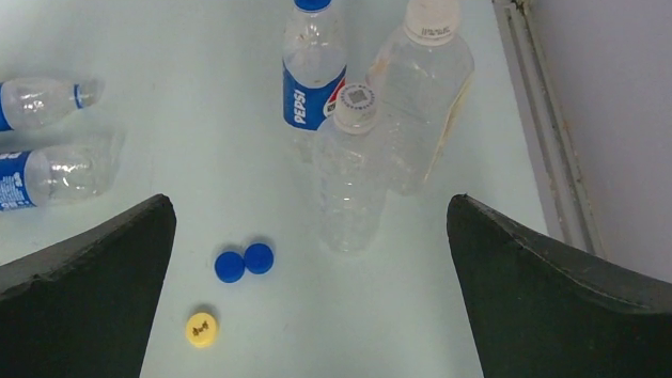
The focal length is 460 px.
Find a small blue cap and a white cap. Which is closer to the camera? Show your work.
Small blue cap: pixel (258, 255), depth ≈ 46.7 cm
White cap: pixel (434, 10), depth ≈ 33.9 cm
Compare the depths: 33.9 < 46.7
Closer: white cap
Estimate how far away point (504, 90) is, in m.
0.60
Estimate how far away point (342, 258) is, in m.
0.48
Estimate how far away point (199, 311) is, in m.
0.45
